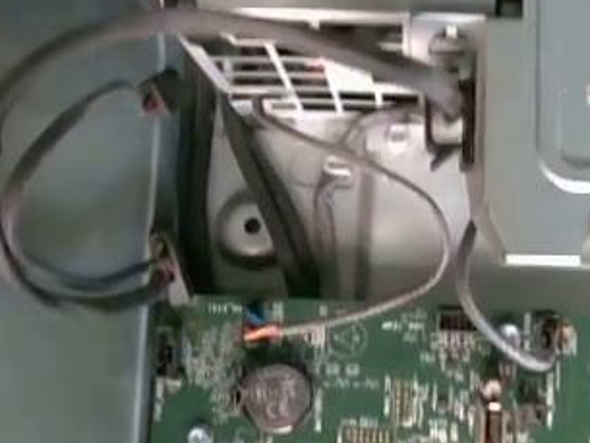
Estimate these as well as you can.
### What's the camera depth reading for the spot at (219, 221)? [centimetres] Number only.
26.0

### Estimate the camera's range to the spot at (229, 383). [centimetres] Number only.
24.0

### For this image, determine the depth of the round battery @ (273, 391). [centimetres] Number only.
23.2

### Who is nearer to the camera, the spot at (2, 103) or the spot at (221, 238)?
spot at (2, 103)

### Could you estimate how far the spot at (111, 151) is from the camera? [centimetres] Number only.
20.8

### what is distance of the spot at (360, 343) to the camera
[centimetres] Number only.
23.6

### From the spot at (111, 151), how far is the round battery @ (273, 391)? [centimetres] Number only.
8.5

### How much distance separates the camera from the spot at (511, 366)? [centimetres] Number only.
23.0

